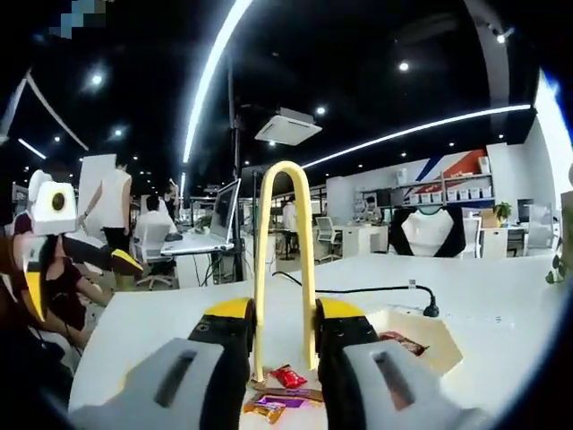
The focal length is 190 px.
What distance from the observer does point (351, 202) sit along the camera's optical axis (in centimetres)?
535.5

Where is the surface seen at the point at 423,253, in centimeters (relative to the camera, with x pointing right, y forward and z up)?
(72.4, 76.4, -20.8)

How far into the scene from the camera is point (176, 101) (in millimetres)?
2248

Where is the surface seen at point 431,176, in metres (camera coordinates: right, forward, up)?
(3.829, 3.743, 0.987)

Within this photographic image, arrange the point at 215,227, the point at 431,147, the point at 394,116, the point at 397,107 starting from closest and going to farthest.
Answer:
the point at 215,227
the point at 397,107
the point at 394,116
the point at 431,147

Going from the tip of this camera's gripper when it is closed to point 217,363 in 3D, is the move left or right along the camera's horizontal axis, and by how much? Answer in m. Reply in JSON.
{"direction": "left", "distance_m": 0.033}

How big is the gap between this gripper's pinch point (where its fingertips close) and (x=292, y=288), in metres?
0.439

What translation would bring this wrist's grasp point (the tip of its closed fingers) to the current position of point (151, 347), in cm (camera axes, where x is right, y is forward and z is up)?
(-22.6, 6.2, -16.1)

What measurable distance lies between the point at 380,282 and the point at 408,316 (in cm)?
28.3

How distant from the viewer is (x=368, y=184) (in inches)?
199.56

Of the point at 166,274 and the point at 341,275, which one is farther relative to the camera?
the point at 166,274

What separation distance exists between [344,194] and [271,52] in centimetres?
455.5

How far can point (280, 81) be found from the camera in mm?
2228

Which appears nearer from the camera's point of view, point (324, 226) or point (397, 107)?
point (397, 107)

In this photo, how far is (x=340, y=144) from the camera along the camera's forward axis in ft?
13.788

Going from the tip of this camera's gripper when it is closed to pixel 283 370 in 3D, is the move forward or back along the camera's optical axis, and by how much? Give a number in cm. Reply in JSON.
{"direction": "forward", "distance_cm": 5.1}

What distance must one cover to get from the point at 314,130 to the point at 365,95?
3.646ft

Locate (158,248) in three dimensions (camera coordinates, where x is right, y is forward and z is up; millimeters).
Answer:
(-1812, 2238, -499)

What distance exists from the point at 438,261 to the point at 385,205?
121.82 inches

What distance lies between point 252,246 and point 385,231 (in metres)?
2.956

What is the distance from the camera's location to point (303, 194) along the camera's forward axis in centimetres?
9.9

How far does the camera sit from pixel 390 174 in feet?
15.138

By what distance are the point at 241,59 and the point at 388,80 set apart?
2061mm

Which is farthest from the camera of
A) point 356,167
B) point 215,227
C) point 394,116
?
point 356,167

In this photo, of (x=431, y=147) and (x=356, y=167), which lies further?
(x=356, y=167)

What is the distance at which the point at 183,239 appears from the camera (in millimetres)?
817

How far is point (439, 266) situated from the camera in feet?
1.728
